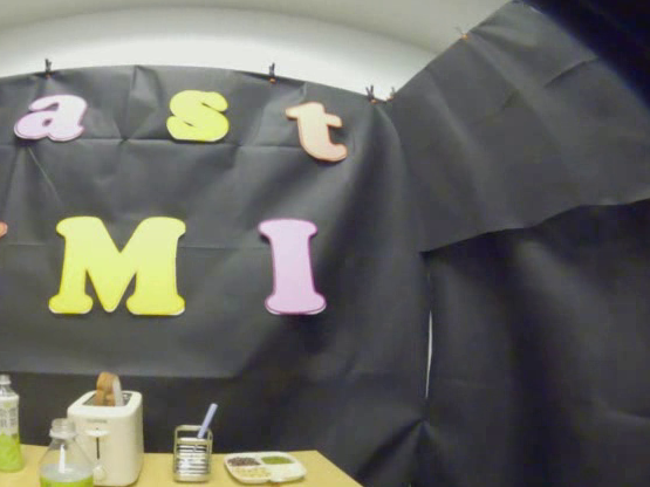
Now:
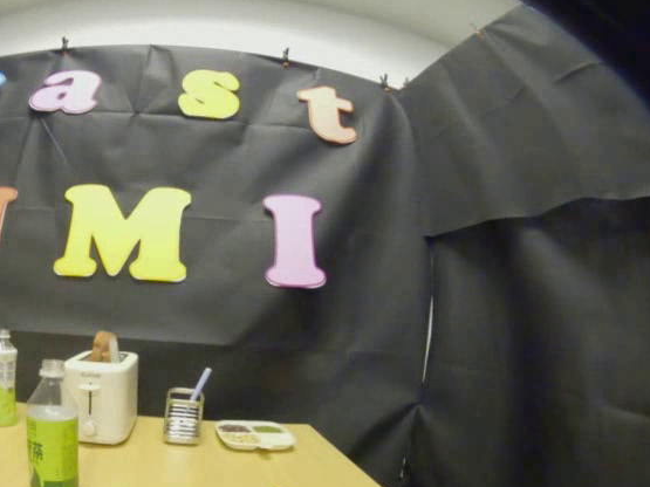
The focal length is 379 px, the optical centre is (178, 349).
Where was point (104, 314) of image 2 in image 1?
[104, 351]
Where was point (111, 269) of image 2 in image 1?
[108, 305]
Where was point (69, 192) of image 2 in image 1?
[61, 225]
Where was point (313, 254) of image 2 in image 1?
[311, 279]
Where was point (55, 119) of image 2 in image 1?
[42, 148]
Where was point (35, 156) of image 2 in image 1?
[23, 187]
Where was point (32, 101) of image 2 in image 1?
[17, 128]
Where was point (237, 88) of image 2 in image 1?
[225, 108]
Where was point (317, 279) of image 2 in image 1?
[318, 304]
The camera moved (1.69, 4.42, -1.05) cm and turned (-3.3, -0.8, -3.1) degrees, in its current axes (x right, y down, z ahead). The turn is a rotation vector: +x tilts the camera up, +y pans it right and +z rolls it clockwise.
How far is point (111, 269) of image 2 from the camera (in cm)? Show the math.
Same point in image 1: (108, 305)
Lens distortion: too large to triangulate
Depth by eye ≈ 98.0 cm
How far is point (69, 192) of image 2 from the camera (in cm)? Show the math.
Same point in image 1: (61, 225)
Lens distortion: too large to triangulate
Depth by eye ≈ 96.5 cm
